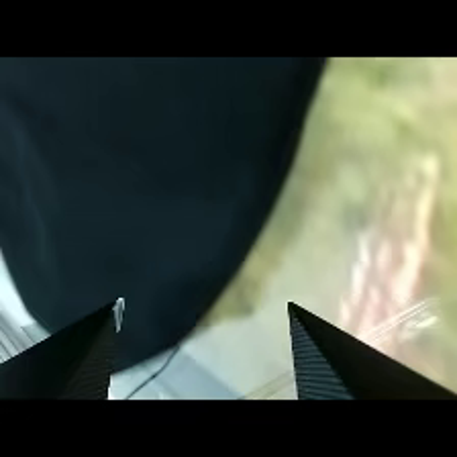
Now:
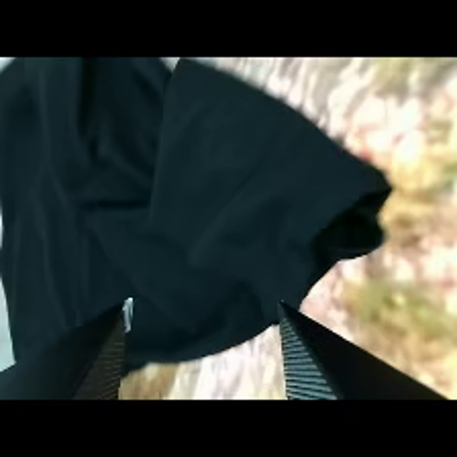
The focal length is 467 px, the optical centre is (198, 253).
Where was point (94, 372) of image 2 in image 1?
on the gripper
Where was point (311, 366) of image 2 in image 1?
on the gripper
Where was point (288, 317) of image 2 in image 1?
on the gripper
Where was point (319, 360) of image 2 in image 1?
on the gripper
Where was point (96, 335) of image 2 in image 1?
on the gripper
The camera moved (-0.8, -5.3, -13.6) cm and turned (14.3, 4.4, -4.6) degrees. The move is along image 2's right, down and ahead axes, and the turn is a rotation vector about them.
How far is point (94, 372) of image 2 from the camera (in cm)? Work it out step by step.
In image 1: it moves with the camera, so can't triangulate
Estimated depth ~ 15.5 cm
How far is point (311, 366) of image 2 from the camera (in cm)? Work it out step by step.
In image 1: it moves with the camera, so can't triangulate
Estimated depth ~ 15.4 cm
